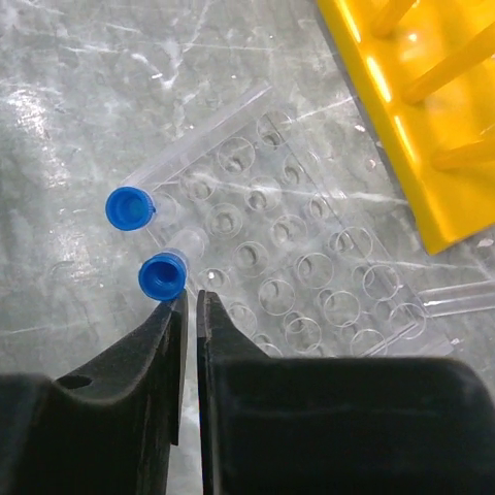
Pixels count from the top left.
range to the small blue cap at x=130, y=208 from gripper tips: 0.038 metres
